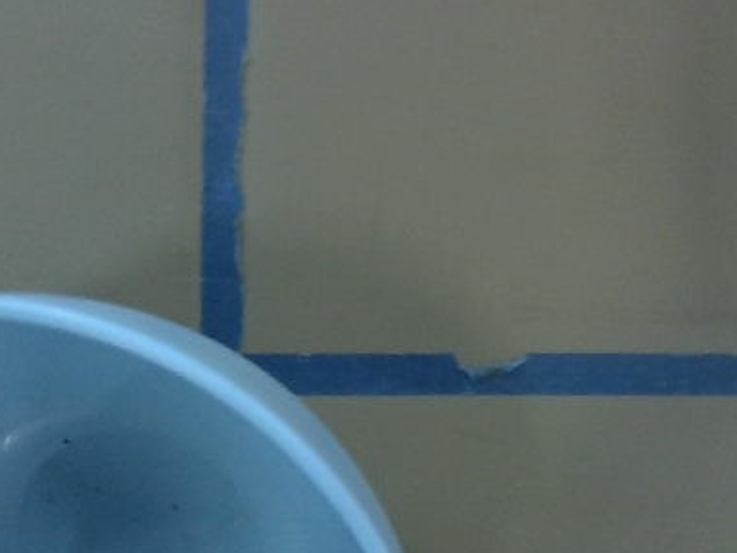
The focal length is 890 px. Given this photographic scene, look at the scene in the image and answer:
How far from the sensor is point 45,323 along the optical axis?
0.168 meters

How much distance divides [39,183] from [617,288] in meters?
0.135

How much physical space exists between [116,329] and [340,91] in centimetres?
7.7

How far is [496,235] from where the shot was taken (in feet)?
0.685

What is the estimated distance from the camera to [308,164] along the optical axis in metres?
0.207

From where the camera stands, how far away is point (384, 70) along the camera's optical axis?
20.8cm

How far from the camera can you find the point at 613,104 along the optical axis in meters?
0.211

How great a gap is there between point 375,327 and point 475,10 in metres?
0.076

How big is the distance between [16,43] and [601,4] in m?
0.133

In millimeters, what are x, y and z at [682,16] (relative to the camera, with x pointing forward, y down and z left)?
(212, -59, -72)

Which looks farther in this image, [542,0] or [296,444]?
[542,0]

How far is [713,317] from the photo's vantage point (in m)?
0.211

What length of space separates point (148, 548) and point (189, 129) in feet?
0.315

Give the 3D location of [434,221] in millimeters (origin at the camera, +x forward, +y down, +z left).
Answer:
(208, -13, -15)

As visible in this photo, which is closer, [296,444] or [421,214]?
[296,444]

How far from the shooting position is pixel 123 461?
19.6 centimetres

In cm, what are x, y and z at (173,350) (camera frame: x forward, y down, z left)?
(17.6, 1.5, 3.9)

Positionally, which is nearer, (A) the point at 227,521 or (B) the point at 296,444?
(B) the point at 296,444

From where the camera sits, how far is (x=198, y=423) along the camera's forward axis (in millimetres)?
193

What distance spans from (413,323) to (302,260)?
0.097ft

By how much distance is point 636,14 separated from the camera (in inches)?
8.31
